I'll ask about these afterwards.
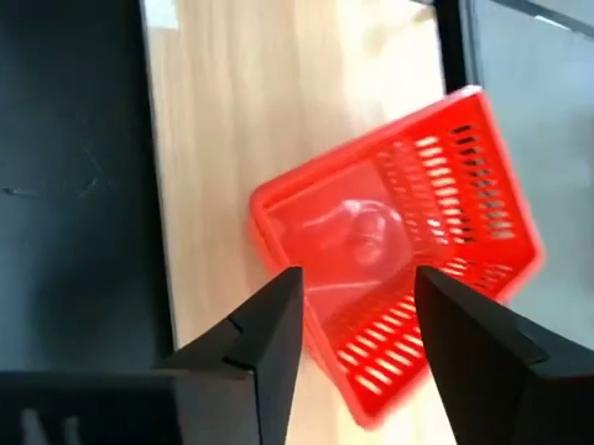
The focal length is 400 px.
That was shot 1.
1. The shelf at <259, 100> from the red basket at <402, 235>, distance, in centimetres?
12.6 cm.
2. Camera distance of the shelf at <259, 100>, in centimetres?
22.2 cm.
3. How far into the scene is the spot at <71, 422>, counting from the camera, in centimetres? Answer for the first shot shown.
3.7 cm.
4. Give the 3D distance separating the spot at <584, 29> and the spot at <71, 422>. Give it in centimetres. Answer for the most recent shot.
249.5 cm.
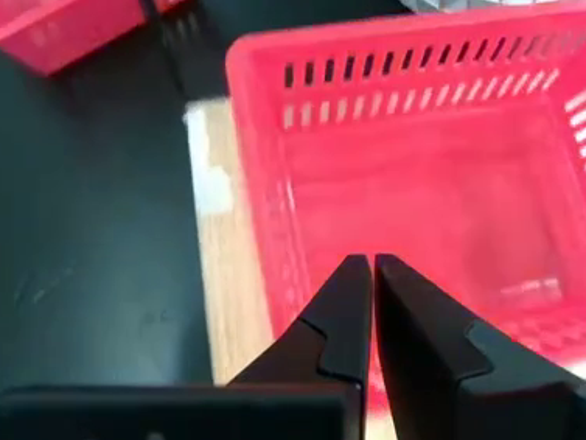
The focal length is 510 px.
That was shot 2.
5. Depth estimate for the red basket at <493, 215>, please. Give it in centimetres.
21.2 cm.
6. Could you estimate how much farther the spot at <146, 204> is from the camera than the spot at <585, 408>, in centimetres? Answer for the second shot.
20.8 cm.
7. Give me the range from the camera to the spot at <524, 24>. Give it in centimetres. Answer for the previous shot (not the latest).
158.6 cm.
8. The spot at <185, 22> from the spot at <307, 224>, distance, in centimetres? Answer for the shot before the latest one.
12.3 cm.
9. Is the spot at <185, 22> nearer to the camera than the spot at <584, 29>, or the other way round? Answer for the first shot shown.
The spot at <185, 22>.
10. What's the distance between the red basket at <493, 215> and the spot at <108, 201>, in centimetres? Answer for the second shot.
17.4 cm.
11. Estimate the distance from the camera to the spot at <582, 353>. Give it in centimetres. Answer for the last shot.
14.4 cm.
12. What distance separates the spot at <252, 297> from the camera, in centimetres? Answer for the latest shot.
19.6 cm.
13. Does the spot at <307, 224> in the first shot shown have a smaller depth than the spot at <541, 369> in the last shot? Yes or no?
No.
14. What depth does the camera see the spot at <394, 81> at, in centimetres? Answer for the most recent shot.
18.6 cm.
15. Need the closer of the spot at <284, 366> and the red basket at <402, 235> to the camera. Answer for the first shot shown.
The spot at <284, 366>.
